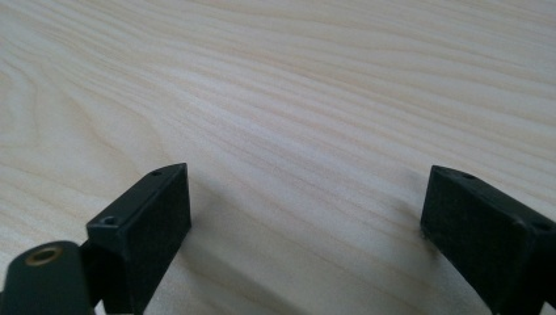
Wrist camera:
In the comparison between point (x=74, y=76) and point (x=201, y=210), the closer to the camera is point (x=201, y=210).
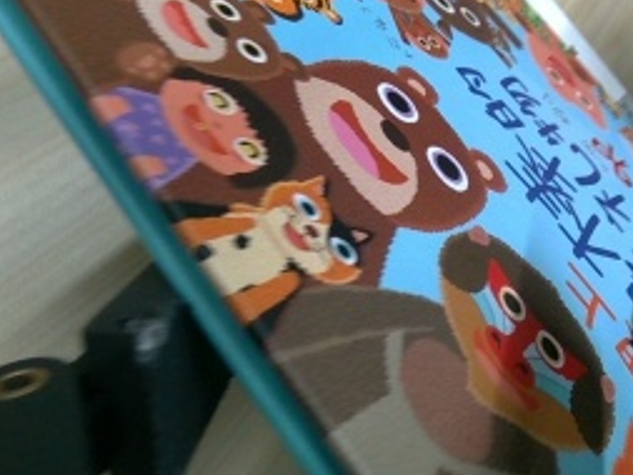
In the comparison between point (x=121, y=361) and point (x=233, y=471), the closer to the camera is point (x=121, y=361).
